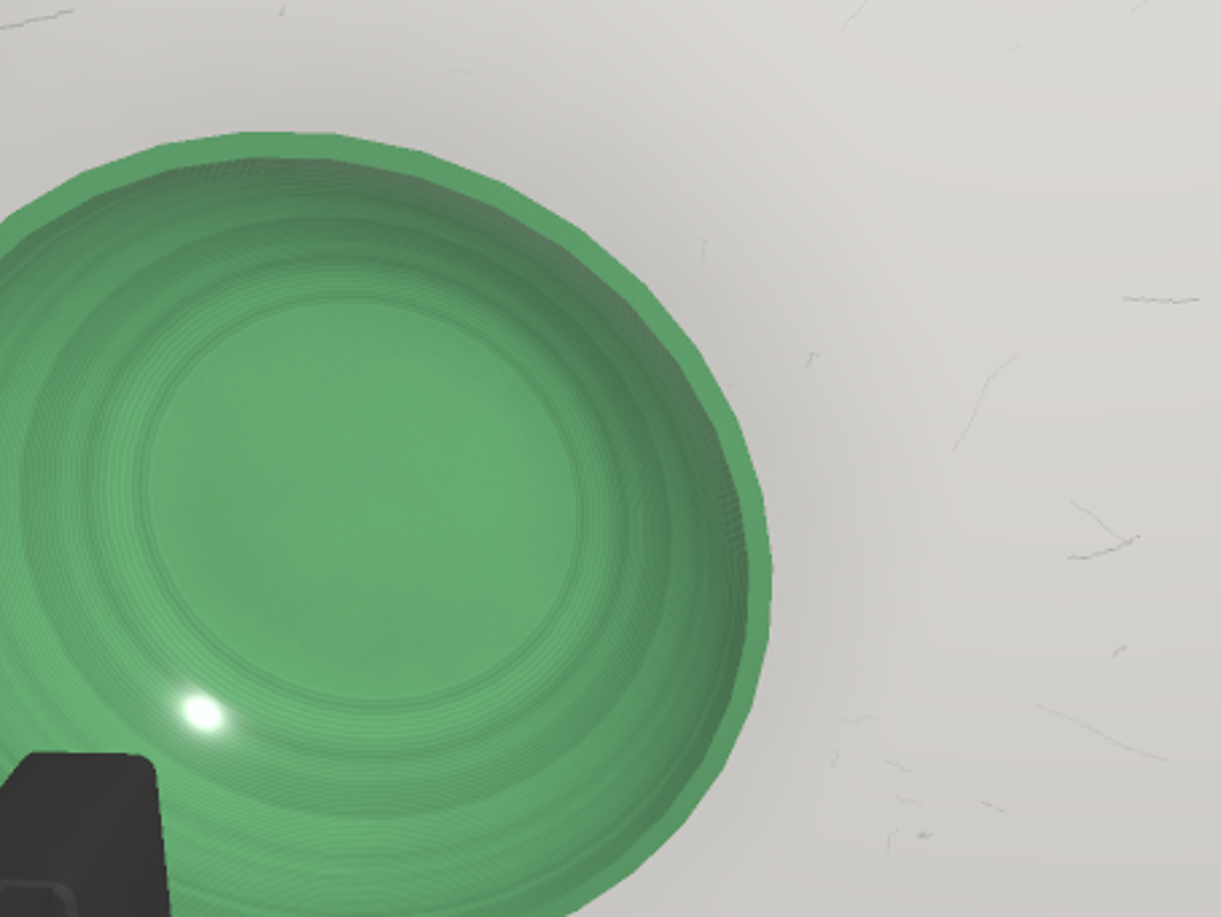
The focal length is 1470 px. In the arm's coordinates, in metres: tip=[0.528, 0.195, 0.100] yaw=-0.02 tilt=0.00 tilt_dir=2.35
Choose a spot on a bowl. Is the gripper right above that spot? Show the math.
Bowl: pixel (321, 528)
Going straight down, the gripper lands at: (748, 508)
Error right in the image ≈ -0.061 m
Error up in the image ≈ -0.016 m
Image right, in the arm's axes = (cos(yaw), sin(yaw)) = (cos(-0.02), sin(-0.02)) = (1.000, -0.020)
Image up, in the arm's axes = (-sin(yaw), cos(yaw)) = (0.020, 1.000)
Move = error right × image right + error up × image up = -0.061 × (1.000, -0.020) + (-0.016) × (0.020, 1.000) = (-0.061, -0.015) m
New position = tip + move = (0.528, 0.195) + (-0.061, -0.015) = (0.467, 0.180) m
Length of the move = √((-0.061)² + (-0.015)²) = 0.063 m
Lined up (within 0.02 m)? 0.063 ≥ 0.02, so no
